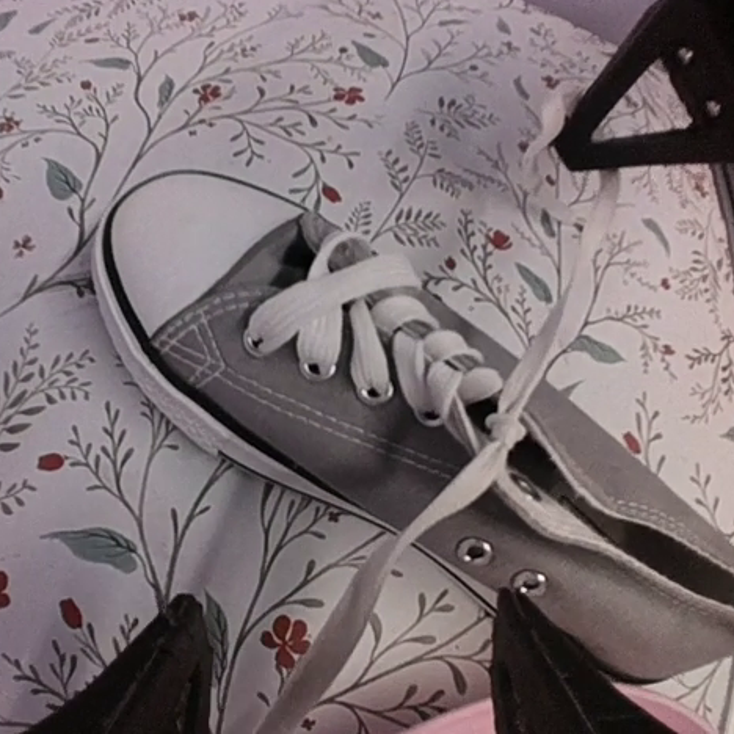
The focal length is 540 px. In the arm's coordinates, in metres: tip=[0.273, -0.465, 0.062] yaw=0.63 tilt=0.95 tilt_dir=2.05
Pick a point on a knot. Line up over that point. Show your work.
Knot: pixel (501, 425)
Going straight down, the gripper lands at: (307, 618)
Gap right in the image ≈ 0.034 m
Gap up in the image ≈ 0.041 m
Image right, in the arm's axes = (cos(yaw), sin(yaw)) = (cos(0.63), sin(0.63)) = (0.808, 0.589)
Image up, in the arm's axes = (-sin(yaw), cos(yaw)) = (-0.589, 0.808)
Move = gap right × image right + gap up × image up = 0.034 × (0.808, 0.589) + 0.041 × (-0.589, 0.808) = (0.003, 0.053) m
New position = tip + move = (0.273, -0.465) + (0.003, 0.053) = (0.276, -0.412) m
Length of the move = √(0.003² + 0.053²) = 0.053 m
Lined up to begin with (within 0.02 m)? 0.053 ≥ 0.02, so no
